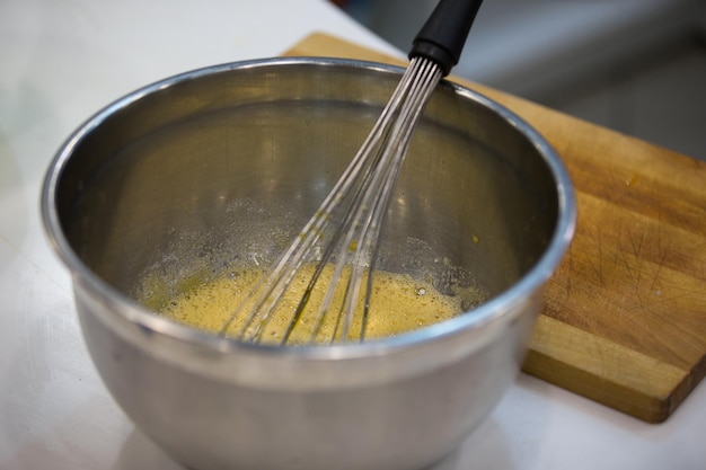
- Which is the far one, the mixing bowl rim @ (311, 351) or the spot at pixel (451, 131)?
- the spot at pixel (451, 131)
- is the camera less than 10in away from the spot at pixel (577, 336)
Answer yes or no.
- no
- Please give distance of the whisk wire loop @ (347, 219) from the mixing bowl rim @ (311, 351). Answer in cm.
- around 17.1cm
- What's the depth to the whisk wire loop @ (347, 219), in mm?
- around 636mm
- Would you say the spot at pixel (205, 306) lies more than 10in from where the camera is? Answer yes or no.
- yes
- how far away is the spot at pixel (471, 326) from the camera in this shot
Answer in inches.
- around 19.0in
